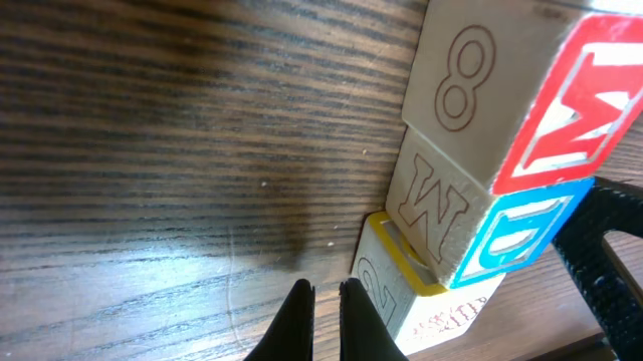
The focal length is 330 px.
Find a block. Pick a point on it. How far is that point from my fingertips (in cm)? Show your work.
Where the fingertips would meet: at (319, 296), depth ≈ 9.5 cm
Block: at (427, 314), depth ≈ 8.3 cm
Forward = object depth − fingertip depth = 8.3 − 9.5 = -1.2 cm
Right of the fingertips ≈ 2.8 cm
Down from the fingertips ≈ 0.0 cm
Distance = √(forward² + right² + down²) = √((-1.2)² + 2.8² + 0.0²) = 3.0 cm
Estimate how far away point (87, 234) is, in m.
0.068
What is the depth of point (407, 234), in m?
0.087
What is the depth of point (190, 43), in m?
0.054
